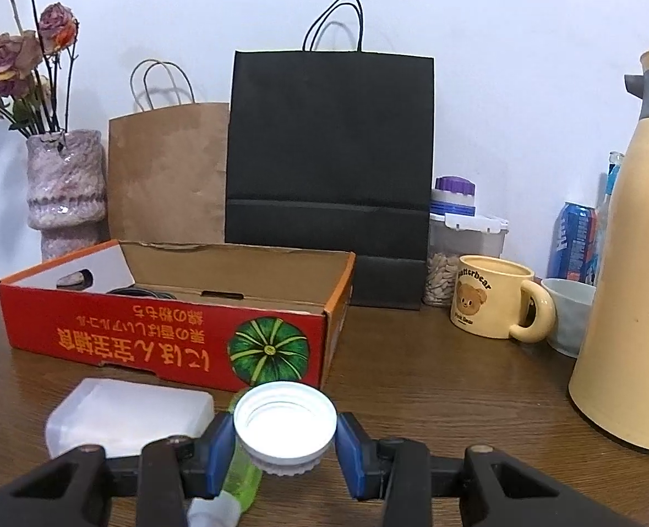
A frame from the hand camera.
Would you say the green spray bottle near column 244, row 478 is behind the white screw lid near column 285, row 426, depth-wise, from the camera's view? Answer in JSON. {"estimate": true}
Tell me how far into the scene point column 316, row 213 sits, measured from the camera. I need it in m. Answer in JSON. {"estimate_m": 0.512}
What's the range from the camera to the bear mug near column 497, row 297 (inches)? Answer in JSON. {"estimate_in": 17.0}
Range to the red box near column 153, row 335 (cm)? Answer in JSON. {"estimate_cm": 29.3}
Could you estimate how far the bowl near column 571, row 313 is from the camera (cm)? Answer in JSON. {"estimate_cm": 38.4}
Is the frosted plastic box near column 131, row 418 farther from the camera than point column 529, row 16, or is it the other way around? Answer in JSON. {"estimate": "point column 529, row 16"}
